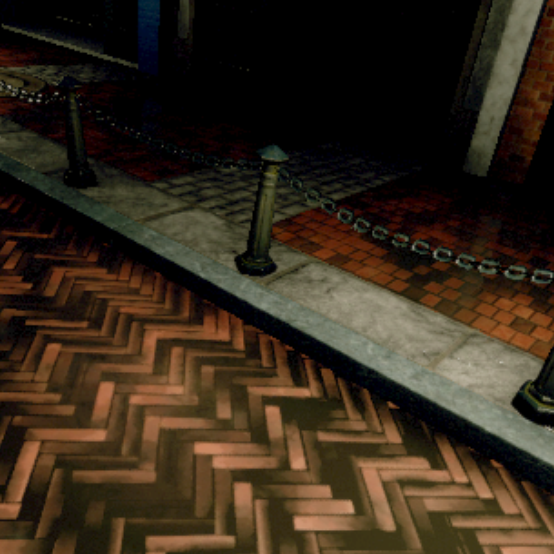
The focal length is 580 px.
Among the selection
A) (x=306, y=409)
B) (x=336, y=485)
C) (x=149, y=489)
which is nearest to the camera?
(x=149, y=489)

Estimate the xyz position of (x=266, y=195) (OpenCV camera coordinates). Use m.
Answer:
(-0.08, -0.51, 3.79)

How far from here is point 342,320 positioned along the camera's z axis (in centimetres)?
359

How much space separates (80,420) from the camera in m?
2.72

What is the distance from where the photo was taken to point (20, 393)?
2830 mm

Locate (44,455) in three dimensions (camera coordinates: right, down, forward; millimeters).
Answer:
(-1032, 795, 2500)

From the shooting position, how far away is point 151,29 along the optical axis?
31.4ft

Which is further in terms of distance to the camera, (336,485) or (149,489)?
(336,485)

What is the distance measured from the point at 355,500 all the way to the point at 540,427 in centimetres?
107

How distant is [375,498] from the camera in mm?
2538

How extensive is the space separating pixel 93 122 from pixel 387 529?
19.6 feet

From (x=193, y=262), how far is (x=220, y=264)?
187mm

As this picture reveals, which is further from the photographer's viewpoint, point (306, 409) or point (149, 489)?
point (306, 409)

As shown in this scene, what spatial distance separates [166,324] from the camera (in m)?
3.55

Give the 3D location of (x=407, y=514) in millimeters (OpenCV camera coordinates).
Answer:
(566, 1042, 2482)

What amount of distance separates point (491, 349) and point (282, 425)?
1.45 m

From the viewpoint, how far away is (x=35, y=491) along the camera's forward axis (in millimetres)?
2323

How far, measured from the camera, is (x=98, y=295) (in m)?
3.75

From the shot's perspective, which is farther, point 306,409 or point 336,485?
point 306,409

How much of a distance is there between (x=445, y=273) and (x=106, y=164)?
3299mm

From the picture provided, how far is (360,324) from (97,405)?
1633mm

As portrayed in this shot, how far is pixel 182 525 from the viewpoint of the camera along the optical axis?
2.27m

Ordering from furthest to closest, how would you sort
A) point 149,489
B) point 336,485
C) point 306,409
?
point 306,409 → point 336,485 → point 149,489
